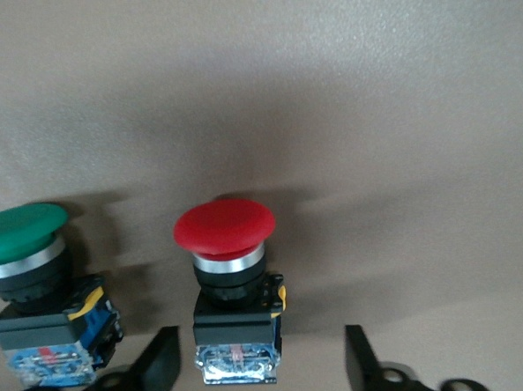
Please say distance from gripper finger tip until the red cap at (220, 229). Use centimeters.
roughly 6.5 cm

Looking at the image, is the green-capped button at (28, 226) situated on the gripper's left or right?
left

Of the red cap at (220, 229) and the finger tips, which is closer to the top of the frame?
the red cap at (220, 229)

